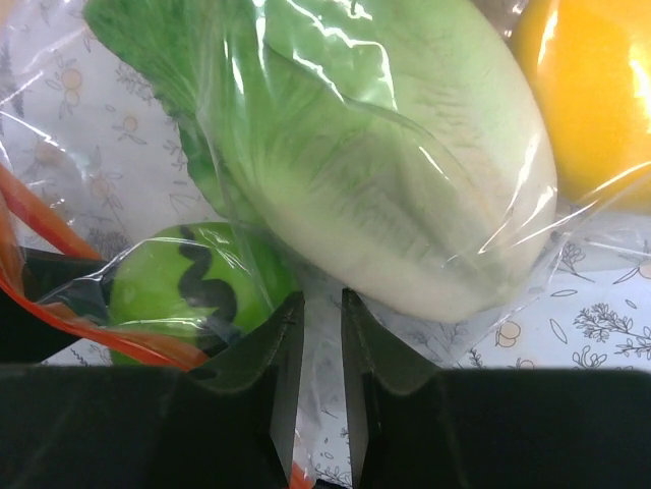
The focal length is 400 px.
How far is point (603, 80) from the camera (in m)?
0.118
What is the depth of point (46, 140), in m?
0.230
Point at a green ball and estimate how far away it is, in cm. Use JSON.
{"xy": [186, 277], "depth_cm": 14.2}
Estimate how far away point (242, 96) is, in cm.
10.9
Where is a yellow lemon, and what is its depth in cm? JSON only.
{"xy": [582, 51], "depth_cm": 11.9}
